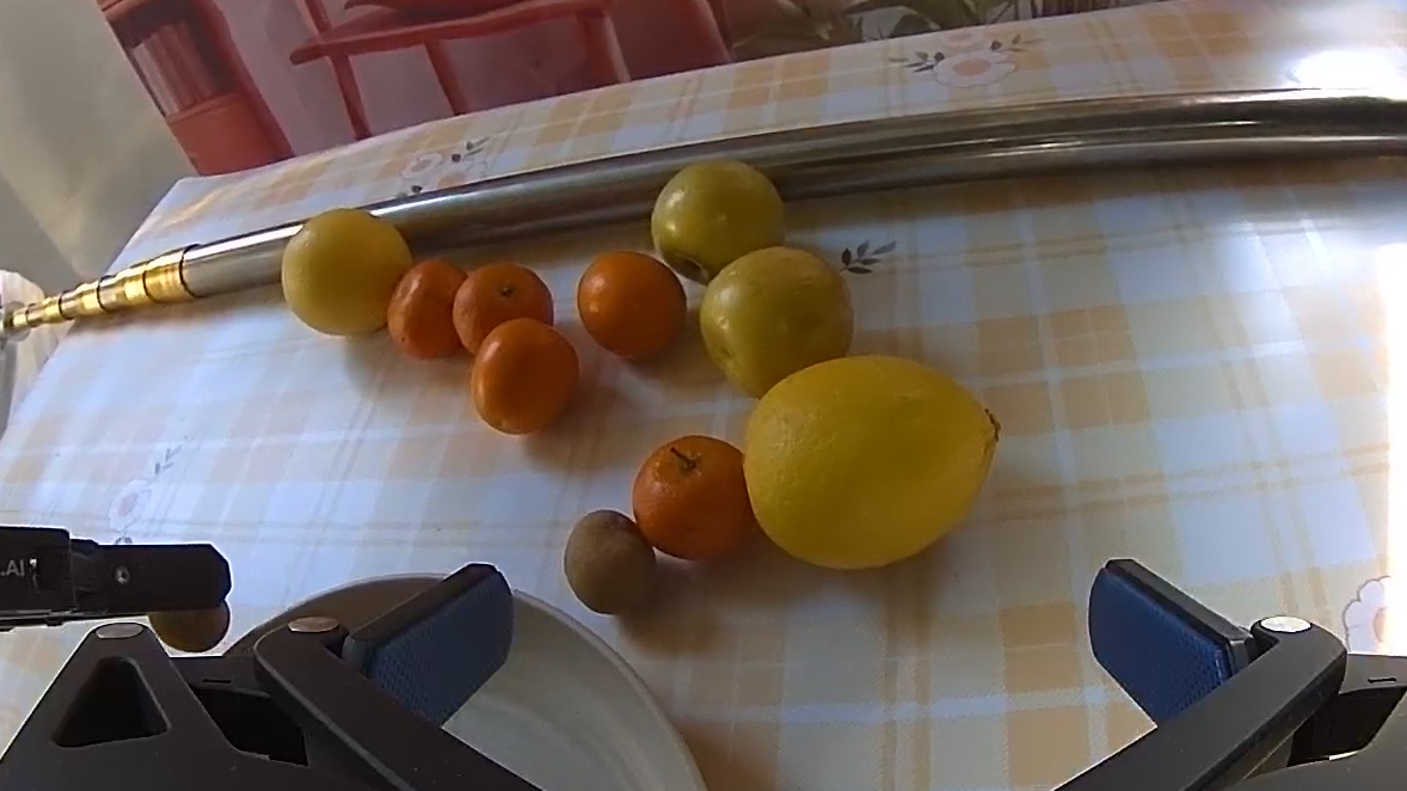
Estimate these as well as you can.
For the yellow-green fruit located at [865, 454], the width is 6.1 cm.
The 3D distance between the yellow-green fruit located at [865, 454] and the small orange located at [686, 497] comes to 5.5 cm.
The image puts the yellow-green fruit located at [865, 454] at a depth of 20.9 cm.
